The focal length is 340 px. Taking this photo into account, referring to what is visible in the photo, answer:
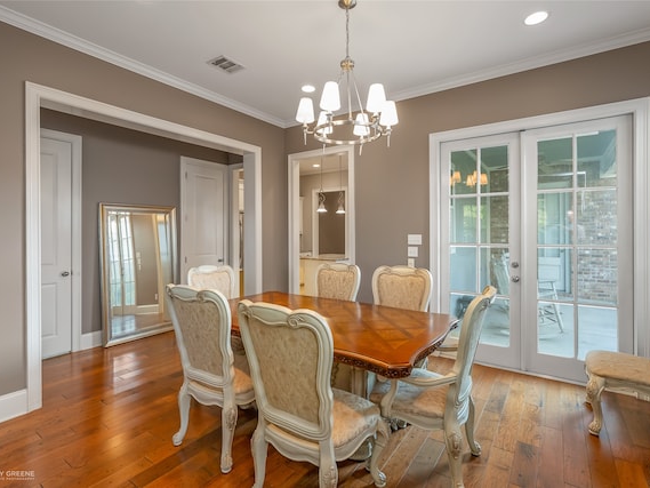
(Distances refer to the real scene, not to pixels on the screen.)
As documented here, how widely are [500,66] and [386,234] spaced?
1.90 metres

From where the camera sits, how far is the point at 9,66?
234cm

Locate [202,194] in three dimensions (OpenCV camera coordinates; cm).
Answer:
(-182, -73, 505)

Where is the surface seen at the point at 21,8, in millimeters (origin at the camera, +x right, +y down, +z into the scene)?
(-2057, -1591, 2272)

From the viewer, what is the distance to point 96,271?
3.97m

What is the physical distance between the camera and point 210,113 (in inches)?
147

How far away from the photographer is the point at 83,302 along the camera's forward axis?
3850 millimetres

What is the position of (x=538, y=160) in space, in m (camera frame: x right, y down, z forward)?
(1.92, -0.75, 3.13)

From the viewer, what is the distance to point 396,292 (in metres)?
2.89

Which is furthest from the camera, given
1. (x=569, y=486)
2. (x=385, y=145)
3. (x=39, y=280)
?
(x=385, y=145)

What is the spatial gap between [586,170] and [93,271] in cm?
510

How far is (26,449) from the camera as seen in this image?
6.67ft

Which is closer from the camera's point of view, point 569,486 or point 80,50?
point 569,486

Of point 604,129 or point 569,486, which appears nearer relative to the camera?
point 569,486

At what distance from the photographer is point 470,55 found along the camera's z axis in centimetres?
295

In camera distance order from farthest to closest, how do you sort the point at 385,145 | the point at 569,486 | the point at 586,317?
1. the point at 385,145
2. the point at 586,317
3. the point at 569,486

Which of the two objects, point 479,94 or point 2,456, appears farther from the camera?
point 479,94

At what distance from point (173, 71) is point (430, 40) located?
2296 mm

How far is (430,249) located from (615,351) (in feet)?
5.54

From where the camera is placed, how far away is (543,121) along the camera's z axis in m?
3.04

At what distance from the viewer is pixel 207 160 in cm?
511

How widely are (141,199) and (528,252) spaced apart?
4.39 meters

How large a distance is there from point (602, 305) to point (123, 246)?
494cm
